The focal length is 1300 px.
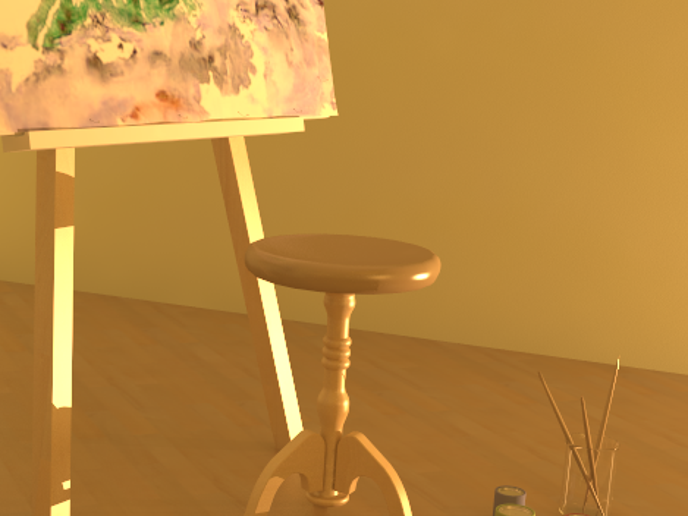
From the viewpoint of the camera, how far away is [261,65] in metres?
2.76

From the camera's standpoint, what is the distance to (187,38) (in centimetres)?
257

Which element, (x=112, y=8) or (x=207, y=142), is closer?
(x=112, y=8)

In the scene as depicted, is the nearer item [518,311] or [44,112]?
[44,112]

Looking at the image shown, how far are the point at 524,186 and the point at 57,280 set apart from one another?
1.91 meters

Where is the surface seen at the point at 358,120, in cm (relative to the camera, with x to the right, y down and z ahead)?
(4, -42, 404)

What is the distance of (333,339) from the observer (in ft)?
7.68

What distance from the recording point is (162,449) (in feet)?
9.38

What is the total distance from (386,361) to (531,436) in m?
0.71

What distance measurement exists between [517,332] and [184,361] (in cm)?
103

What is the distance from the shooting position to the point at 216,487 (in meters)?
2.65

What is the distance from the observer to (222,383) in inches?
135

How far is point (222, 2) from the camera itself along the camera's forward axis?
267cm

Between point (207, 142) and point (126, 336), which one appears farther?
point (207, 142)

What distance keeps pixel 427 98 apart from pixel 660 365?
104 centimetres

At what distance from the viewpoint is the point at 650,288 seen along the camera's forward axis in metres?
3.83

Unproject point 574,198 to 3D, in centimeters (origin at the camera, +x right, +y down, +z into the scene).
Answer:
(66, -17, 386)

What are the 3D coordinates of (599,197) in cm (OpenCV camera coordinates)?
(73, -17, 384)

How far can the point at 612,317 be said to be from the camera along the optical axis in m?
3.88

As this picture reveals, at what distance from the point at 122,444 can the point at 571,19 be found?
5.98 ft

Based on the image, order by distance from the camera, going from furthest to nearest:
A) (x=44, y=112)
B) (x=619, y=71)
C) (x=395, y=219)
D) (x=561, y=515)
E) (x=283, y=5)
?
(x=395, y=219) → (x=619, y=71) → (x=283, y=5) → (x=561, y=515) → (x=44, y=112)

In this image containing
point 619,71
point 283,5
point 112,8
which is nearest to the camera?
point 112,8

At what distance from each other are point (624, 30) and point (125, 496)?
6.66 feet
